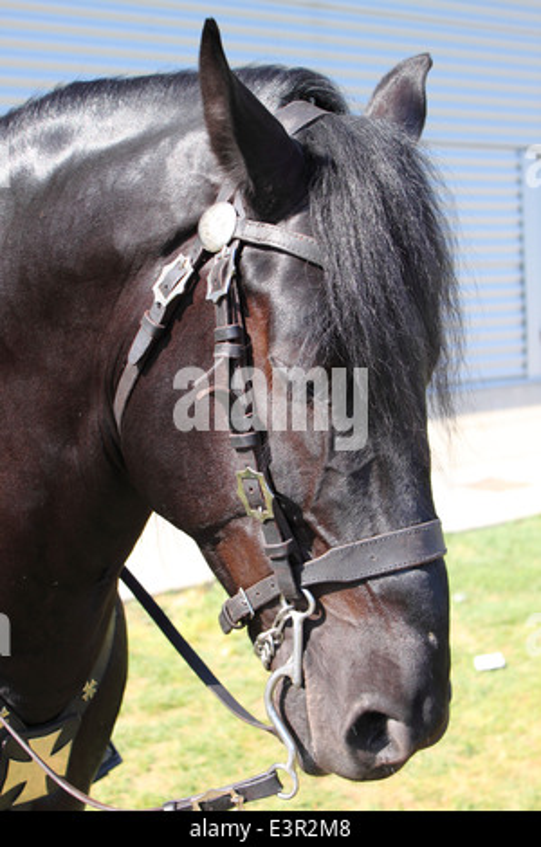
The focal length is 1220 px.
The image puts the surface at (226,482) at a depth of 1127 millimeters.
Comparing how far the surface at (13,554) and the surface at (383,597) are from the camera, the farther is the surface at (13,554).
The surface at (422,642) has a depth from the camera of 1075 millimeters.
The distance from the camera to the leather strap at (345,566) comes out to 1087 millimeters.
